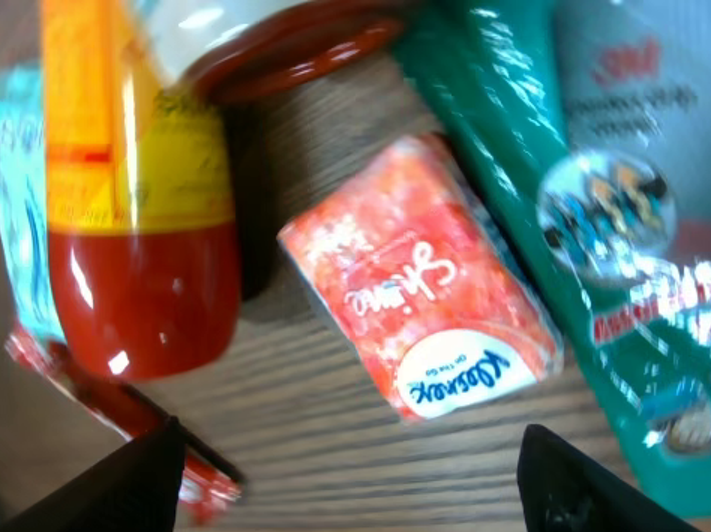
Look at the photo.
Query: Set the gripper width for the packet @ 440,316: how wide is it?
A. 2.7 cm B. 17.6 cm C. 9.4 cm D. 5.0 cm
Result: D. 5.0 cm
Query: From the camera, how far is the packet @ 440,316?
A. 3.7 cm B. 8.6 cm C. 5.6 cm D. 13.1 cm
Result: D. 13.1 cm
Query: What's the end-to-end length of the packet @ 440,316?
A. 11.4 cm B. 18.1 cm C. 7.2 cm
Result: C. 7.2 cm
